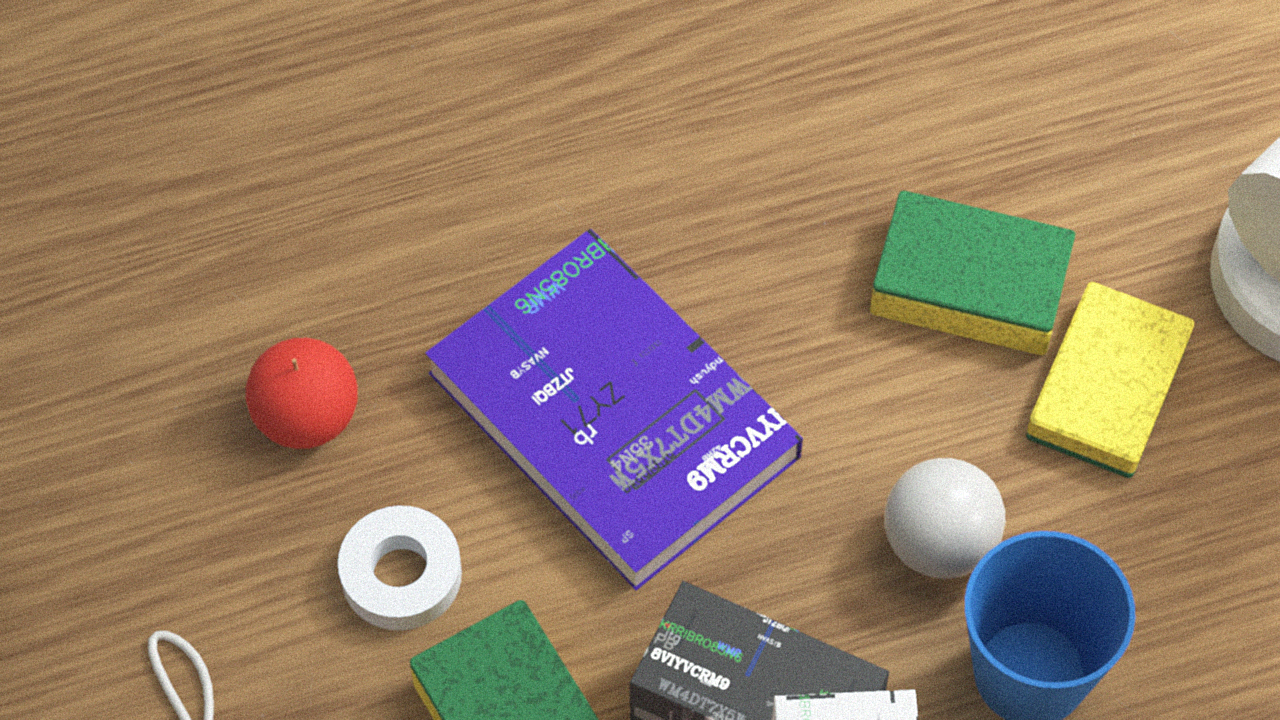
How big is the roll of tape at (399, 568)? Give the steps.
Physical size ≈ 7.1 cm
Endpoints: (391, 507), (408, 628)
Size in pixels = √((408 − 391)² + (628 − 507)²) = 122 px
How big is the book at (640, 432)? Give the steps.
Physical size ≈ 18.6 cm
Endpoints: (506, 291), (723, 519)
Size in pixels = √((723 − 506)² + (519 − 291)²) = 315 px
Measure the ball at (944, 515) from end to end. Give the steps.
Physical size ≈ 6.6 cm
Endpoints: (902, 560), (984, 473)
Size in pixels = √((984 − 902)² + (560 − 473)²) = 120 px
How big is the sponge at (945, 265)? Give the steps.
Physical size ≈ 10.5 cm
Endpoints: (883, 250), (1060, 293)
Size in pixels = √((1060 − 883)² + (293 − 250)²) = 182 px
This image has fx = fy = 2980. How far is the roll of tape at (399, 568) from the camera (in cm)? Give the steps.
Depth = focal length × physical size ÷ size in pixels = 2980 × 7.1 ÷ 122 = 173.4 cm
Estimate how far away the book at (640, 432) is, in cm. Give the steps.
Depth = focal length × physical size ÷ size in pixels = 2980 × 18.6 ÷ 315 = 176.0 cm
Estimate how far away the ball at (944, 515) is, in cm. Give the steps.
Depth = focal length × physical size ÷ size in pixels = 2980 × 6.6 ÷ 120 = 163.9 cm
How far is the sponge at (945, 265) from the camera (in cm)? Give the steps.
Depth = focal length × physical size ÷ size in pixels = 2980 × 10.5 ÷ 182 = 171.9 cm
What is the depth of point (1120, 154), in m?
1.80
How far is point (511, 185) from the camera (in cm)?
179.1
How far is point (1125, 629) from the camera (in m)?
1.56
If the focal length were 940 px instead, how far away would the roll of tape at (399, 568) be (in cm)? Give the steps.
Depth = focal length × physical size ÷ size in pixels = 940 × 7.1 ÷ 122 = 54.7 cm
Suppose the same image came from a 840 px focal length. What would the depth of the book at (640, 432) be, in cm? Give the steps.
Depth = focal length × physical size ÷ size in pixels = 840 × 18.6 ÷ 315 = 49.6 cm
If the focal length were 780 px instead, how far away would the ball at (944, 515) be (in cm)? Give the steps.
Depth = focal length × physical size ÷ size in pixels = 780 × 6.6 ÷ 120 = 42.9 cm
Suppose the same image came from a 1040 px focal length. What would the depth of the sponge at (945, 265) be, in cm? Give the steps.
Depth = focal length × physical size ÷ size in pixels = 1040 × 10.5 ÷ 182 = 60.0 cm
